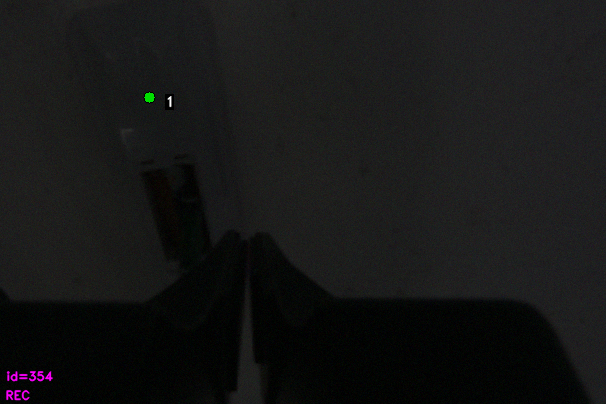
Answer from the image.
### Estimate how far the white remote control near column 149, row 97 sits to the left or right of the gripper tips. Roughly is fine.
Left 0.04m.

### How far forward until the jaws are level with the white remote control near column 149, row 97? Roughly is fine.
0.03m.

